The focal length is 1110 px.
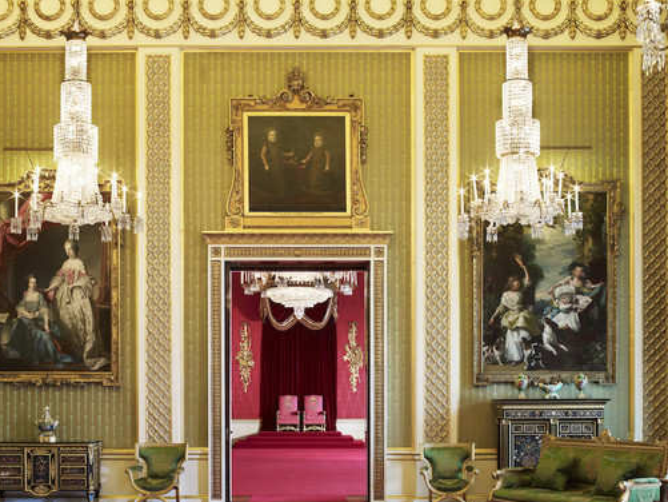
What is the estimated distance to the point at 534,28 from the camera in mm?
12559

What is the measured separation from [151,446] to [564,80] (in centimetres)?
615

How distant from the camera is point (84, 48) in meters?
9.30

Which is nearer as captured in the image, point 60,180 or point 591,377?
point 60,180

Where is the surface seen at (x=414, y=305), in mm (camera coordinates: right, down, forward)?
(890, 601, 12329)

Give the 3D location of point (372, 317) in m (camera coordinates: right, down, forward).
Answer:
(0.43, 0.74, 12.35)

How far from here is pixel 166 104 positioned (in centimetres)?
1233

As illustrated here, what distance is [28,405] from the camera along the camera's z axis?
12171 millimetres

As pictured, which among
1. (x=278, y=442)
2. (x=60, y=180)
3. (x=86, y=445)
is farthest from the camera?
(x=278, y=442)

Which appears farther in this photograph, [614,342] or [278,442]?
[278,442]

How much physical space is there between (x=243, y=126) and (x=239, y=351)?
10206 mm

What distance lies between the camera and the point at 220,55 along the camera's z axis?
41.1 feet

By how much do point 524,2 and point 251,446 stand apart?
11.1 metres

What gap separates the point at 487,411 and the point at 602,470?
6.50ft

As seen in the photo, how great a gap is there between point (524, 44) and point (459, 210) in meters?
3.46

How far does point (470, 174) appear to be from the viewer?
12426 mm

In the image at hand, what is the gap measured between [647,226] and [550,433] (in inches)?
101

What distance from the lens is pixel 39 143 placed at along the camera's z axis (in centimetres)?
1236

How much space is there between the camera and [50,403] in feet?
39.9

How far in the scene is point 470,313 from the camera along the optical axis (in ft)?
40.5

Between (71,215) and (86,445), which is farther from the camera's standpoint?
(86,445)

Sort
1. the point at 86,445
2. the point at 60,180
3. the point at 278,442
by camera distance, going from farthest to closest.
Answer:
the point at 278,442
the point at 86,445
the point at 60,180

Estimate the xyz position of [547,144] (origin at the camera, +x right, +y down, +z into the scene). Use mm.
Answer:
(2400, -1193, 12533)
